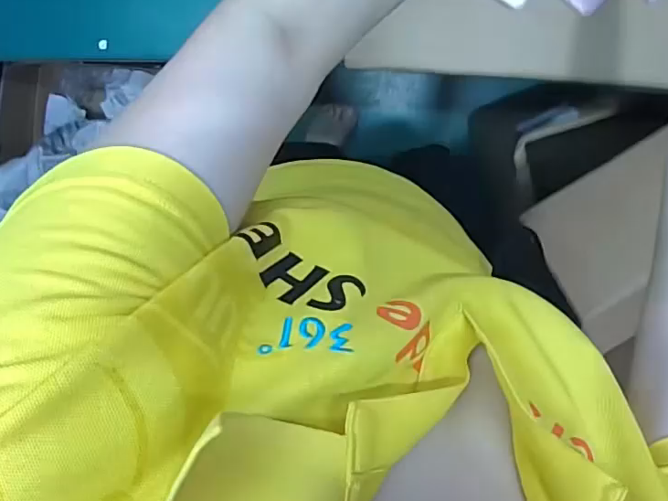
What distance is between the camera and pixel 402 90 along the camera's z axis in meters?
1.233

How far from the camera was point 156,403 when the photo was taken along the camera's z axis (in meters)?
0.156

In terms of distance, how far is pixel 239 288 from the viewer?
0.208 metres

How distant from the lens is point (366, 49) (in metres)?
0.502

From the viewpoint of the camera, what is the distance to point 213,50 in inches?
9.38

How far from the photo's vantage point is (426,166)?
2.949 ft

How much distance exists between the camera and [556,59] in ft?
1.628

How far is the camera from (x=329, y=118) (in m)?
1.230

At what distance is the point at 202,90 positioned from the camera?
236mm
